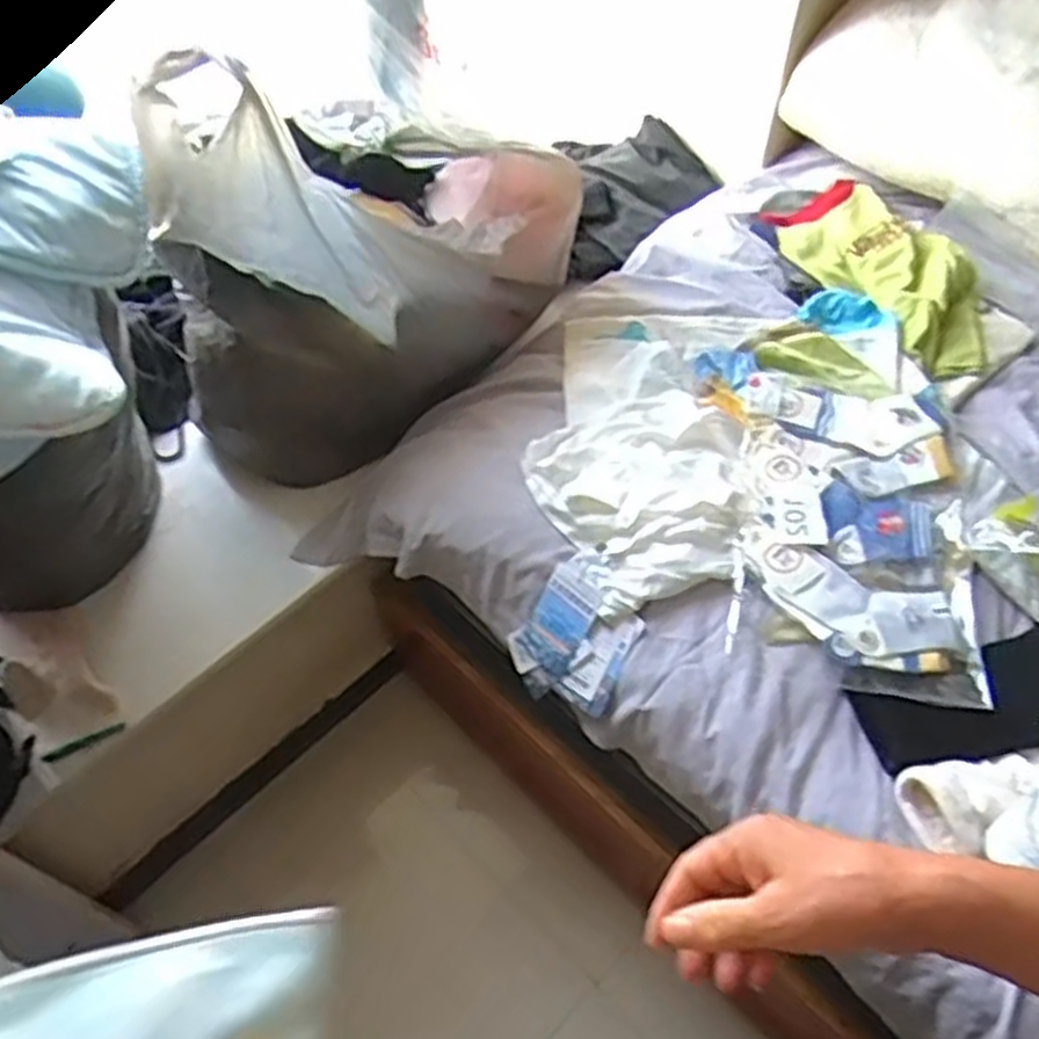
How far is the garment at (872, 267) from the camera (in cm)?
119.2
